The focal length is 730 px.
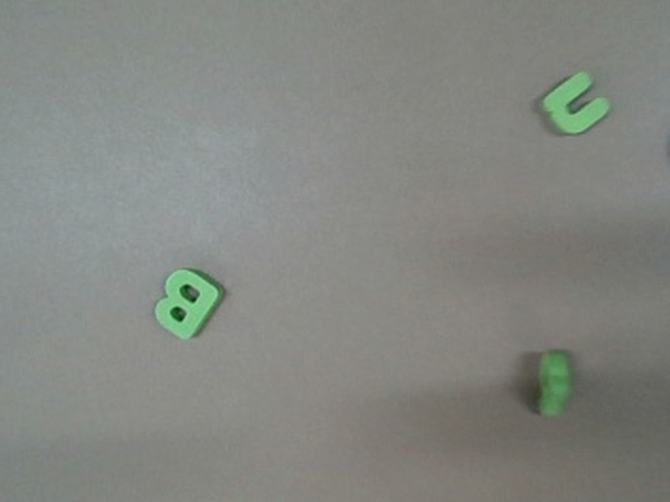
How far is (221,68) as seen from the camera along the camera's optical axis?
1.214 feet

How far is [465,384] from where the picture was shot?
1.198 ft

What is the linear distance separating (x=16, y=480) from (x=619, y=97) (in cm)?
36.5

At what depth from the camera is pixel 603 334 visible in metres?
0.357

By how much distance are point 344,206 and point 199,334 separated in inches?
3.87

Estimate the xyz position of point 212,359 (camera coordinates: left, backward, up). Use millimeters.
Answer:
(62, -377, -56)

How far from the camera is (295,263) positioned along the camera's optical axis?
1.217 feet

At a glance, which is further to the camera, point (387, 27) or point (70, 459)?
point (70, 459)

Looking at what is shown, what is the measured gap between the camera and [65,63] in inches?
14.86

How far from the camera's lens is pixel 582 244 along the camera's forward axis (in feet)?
1.169

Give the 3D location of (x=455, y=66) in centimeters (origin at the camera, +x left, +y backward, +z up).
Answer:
(-5.9, -35.9, 8.8)

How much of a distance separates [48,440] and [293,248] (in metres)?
0.163

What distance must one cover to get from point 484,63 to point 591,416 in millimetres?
185

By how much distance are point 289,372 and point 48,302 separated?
12.7 cm

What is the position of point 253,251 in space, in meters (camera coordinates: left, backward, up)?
(0.040, -0.373, -0.001)

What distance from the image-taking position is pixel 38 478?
389 mm

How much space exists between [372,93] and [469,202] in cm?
7.1

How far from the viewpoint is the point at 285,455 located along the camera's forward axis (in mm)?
376

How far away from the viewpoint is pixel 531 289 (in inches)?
14.17
